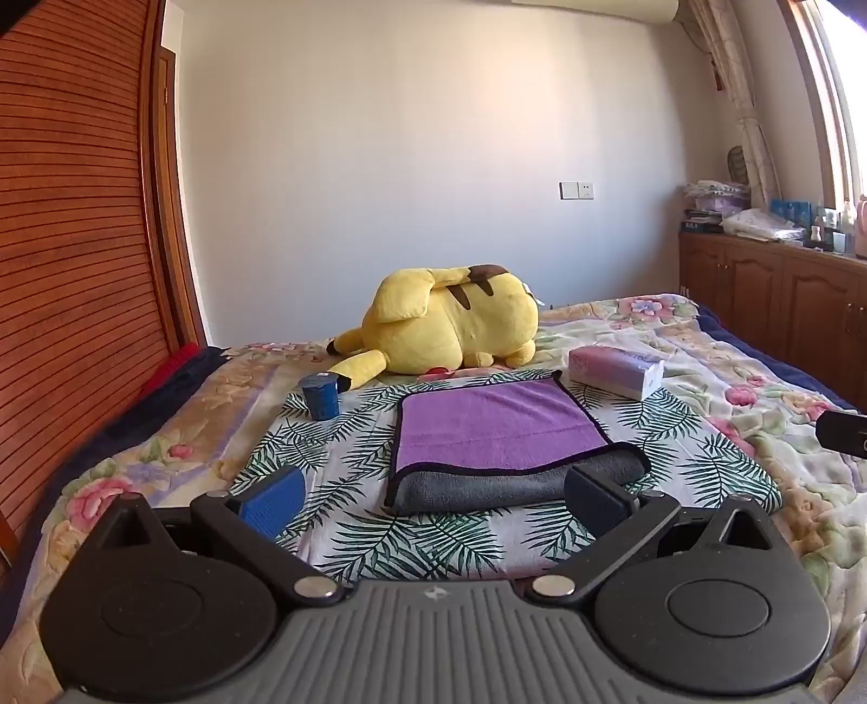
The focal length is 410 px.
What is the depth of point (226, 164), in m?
1.561
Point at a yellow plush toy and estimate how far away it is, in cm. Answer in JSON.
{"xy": [449, 324], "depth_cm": 83.6}
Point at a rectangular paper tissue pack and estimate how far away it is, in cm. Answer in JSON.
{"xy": [618, 371], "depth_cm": 61.3}
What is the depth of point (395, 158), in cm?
161.6
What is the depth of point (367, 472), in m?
0.485
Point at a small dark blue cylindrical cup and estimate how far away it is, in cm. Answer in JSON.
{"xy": [320, 398], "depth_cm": 63.1}
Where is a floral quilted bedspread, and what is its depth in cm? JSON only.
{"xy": [759, 390], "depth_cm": 58.9}
